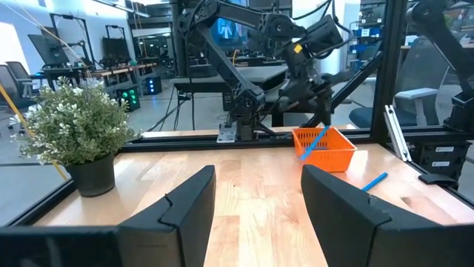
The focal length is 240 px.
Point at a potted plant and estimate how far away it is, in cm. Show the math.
Pixel: (76, 119)
Opposite edges: (59, 163), (107, 94)
Size in pixels = sqrt((107 - 59)^2 + (163 - 94)^2) = 84 px
Physical size ≈ 14.1 cm
Depth = focal length * physical size / size in pixels = 240 * 14.1 / 84 = 40.3 cm
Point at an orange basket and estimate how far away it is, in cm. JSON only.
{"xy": [331, 155], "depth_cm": 49.5}
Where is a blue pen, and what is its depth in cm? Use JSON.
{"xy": [384, 174], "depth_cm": 48.6}
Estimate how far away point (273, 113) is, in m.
0.991
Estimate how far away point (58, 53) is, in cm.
354.6
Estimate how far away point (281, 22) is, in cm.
52.9
